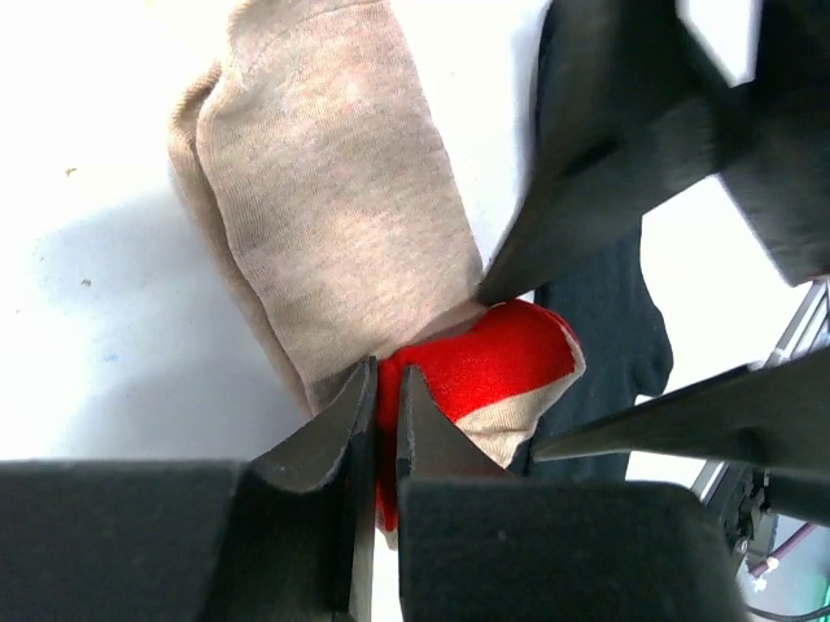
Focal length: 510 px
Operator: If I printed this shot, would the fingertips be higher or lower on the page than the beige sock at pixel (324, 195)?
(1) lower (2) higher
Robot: 1
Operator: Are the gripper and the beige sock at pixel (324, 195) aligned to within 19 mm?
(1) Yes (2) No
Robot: 2
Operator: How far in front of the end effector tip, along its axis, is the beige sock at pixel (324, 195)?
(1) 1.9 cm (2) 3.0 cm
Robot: 2
